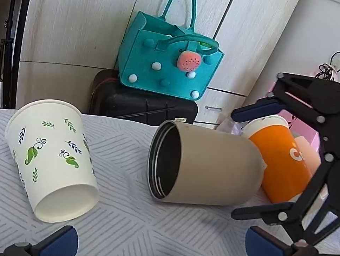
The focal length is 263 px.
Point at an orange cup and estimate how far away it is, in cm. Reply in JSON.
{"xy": [282, 157], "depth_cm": 30.7}
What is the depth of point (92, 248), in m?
0.191
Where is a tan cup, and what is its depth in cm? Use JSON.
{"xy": [205, 164], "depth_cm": 22.1}
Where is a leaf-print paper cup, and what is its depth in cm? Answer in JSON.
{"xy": [52, 157], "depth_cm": 17.1}
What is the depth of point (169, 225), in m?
0.236
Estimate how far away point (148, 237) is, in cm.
21.8
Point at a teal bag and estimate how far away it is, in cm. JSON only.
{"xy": [170, 55], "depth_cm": 71.4}
